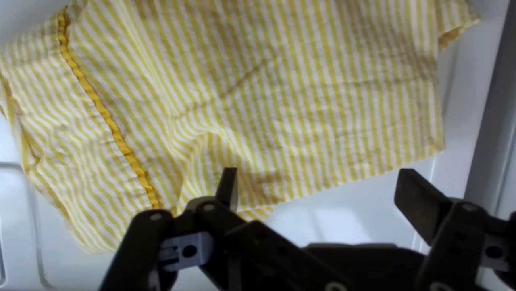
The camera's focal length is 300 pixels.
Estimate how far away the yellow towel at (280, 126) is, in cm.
25.3
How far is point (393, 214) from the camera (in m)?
0.293
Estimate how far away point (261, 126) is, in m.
0.243
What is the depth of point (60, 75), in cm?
23.0
